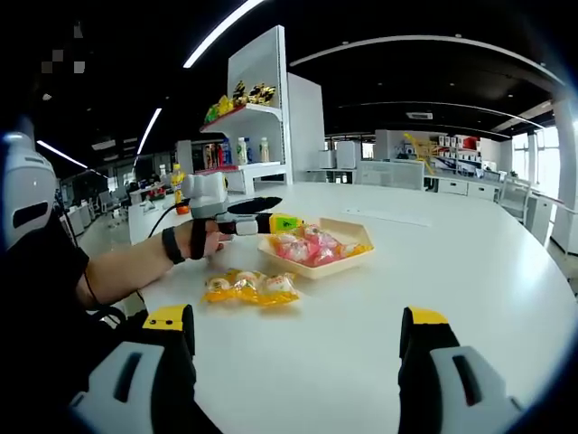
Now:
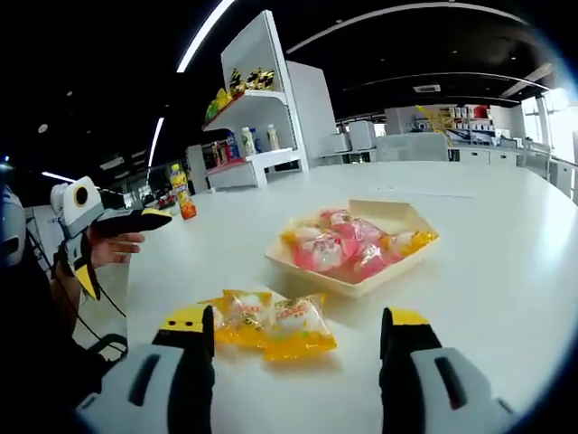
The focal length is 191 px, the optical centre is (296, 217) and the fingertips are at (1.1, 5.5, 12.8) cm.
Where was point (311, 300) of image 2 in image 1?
[286, 276]
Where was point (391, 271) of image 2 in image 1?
[337, 265]
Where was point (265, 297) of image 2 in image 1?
[257, 274]
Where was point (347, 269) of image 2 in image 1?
[310, 261]
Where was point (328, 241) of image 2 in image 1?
[300, 244]
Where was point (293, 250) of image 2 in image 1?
[276, 247]
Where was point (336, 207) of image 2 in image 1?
[310, 222]
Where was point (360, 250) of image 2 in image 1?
[320, 251]
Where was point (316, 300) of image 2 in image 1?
[289, 276]
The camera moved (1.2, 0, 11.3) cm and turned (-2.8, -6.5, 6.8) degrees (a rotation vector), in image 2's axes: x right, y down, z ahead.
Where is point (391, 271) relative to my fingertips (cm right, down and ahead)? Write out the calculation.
Match in image 1: (337, 265)
Lens distortion: too large to triangulate
Depth ≈ 15.2 cm
Right of the camera ≈ 8.5 cm
Down from the camera ≈ 4.9 cm
Offset = (right, down, depth) - fingertips = (8.5, 4.9, 15.2) - (1.1, 5.5, 12.8) = (7.4, -0.6, 2.4) cm
Between the fingers? no
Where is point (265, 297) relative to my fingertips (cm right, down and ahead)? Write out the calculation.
Match in image 1: (257, 274)
Lens distortion: small
Corrected for the turn = (257, 274) rotated by (2.8, 6.5, -6.8) degrees = (286, 266)
Parallax in y = 266 - 297 = -31 px
Pixels from centre = 266 - 217 = 49 px
Depth = (focal length * move down - pixels from centre * move ahead) / parallax = (191 * 0 - 49 * 11.3) / (-31) = (0 - 553.7) / (-31) = -553.7 / (-31) = 17.9 cm
Right of the camera ≈ -3.1 cm
Down from the camera ≈ 8.0 cm
Offset = (right, down, depth) - fingertips = (-3.1, 8.0, 17.9) - (1.1, 5.5, 12.8) = (-4.2, 2.5, 5.1) cm
Between the fingers? no
